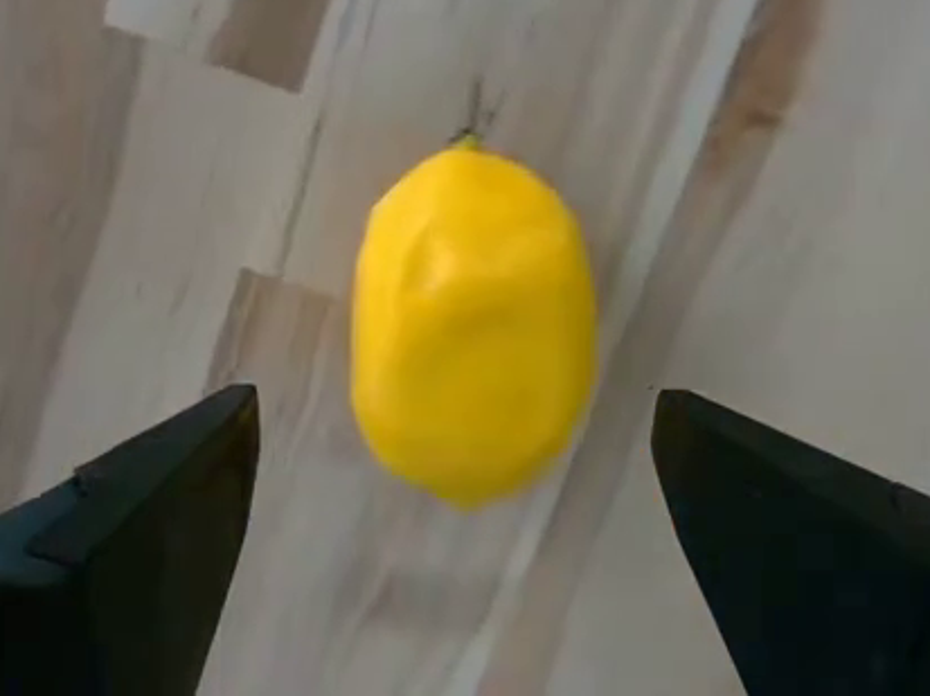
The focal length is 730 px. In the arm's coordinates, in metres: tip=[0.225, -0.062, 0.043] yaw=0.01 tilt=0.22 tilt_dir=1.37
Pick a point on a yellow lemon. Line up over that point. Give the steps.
Yellow lemon: at (474, 325)
Where the gripper would land: (460, 396)
Error right in the image ~ 0.002 m
Error up in the image ~ 0.012 m
Image right, in the arm's axes = (cos(yaw), sin(yaw)) = (cos(0.01), sin(0.01)) = (1.000, 0.010)
Image up, in the arm's axes = (-sin(yaw), cos(yaw)) = (-0.010, 1.000)
Move = error right * image right + error up * image up = 0.002 * (1.000, 0.010) + 0.012 * (-0.010, 1.000) = (0.002, 0.012) m
Goal = tip + move = (0.225, -0.062) + (0.002, 0.012) = (0.227, -0.050) m
Distance to move = sqrt(0.002**2 + 0.012**2) = 0.012 m
Lined up before moving (within 0.02 m)? 0.012 < 0.02, so yes
